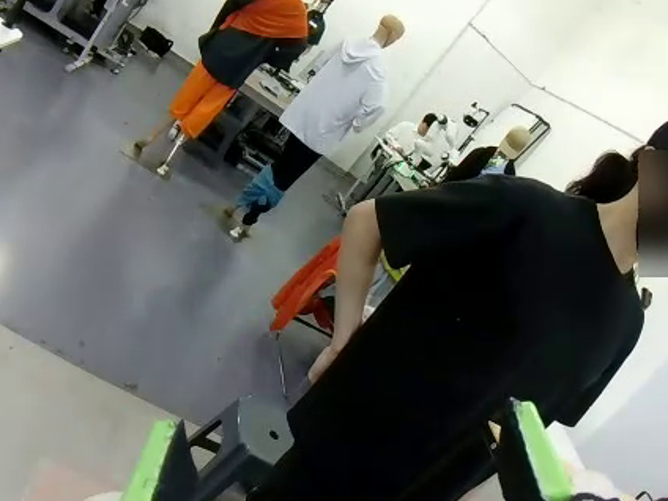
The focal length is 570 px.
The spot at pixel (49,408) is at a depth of one hundred sixty-three centimetres.
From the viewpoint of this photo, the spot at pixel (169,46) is five hundred forty-five centimetres away.
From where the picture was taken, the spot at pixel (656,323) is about two hundred four centimetres away.
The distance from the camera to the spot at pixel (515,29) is five hundred seventy-two centimetres.
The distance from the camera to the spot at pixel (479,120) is five hundred eighty-seven centimetres.
